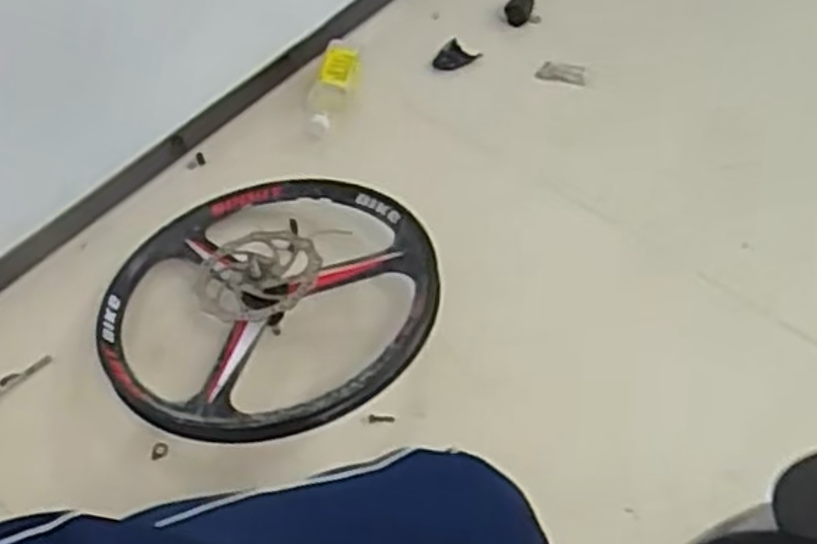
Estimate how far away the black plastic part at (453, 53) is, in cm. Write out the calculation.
Edge pixels: (441, 46), (470, 65)
True size ~ 5.4 cm
Apparent size = sqrt((470 - 441)**2 + (65 - 46)**2) = 35 px
Focal length ~ 930 px
Depth = focal length * true size / apparent size = 930 * 5.4 / 35 = 143.5 cm
